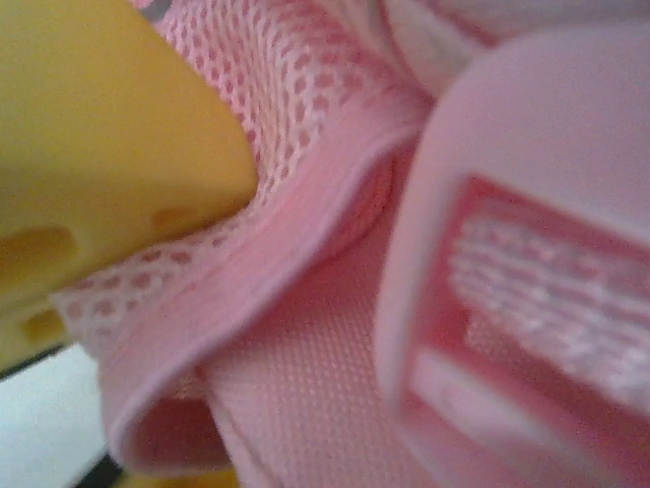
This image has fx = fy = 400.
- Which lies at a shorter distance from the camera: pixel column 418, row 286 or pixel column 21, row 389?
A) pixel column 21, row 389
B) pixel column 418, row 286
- B)
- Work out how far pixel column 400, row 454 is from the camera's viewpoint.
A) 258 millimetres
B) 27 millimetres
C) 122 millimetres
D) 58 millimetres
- D)
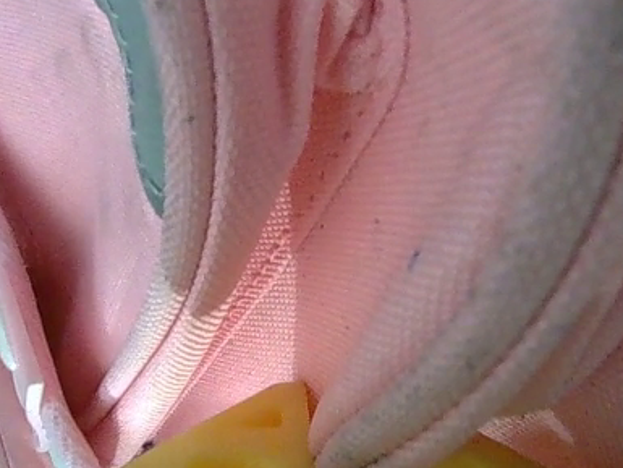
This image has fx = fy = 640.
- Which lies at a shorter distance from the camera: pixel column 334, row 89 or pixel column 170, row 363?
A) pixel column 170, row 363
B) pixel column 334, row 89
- B)
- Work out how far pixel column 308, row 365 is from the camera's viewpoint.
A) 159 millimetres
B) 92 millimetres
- B)
